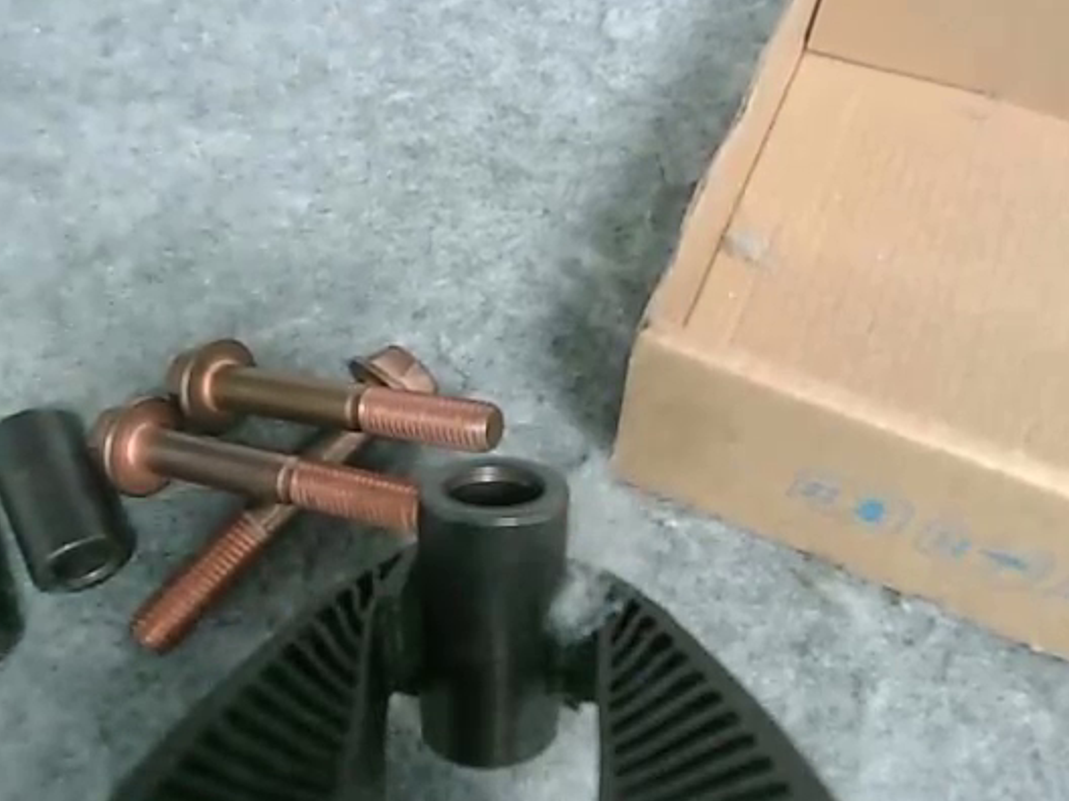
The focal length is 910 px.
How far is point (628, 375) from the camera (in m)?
0.154
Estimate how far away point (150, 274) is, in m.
0.217
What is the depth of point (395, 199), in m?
0.229
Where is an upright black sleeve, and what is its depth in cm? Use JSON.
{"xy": [492, 524], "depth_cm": 11.0}
